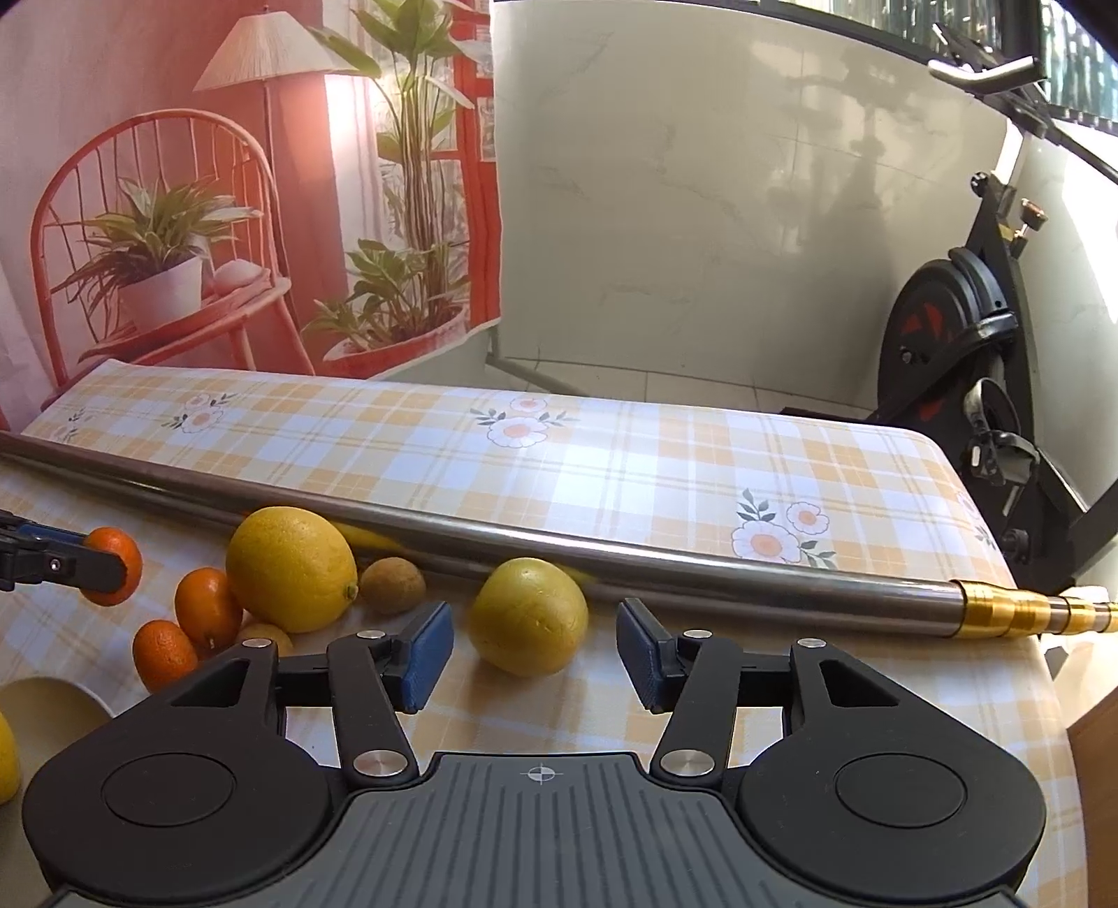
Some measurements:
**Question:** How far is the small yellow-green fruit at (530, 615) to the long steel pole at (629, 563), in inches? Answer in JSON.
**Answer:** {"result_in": 2.2}

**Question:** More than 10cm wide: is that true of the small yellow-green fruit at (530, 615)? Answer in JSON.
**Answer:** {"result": false}

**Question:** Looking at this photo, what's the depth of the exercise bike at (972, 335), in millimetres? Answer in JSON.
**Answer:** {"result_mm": 614}

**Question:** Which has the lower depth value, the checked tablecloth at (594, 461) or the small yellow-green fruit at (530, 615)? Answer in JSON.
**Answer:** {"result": "small yellow-green fruit"}

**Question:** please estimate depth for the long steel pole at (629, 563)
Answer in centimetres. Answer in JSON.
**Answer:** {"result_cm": 21.8}

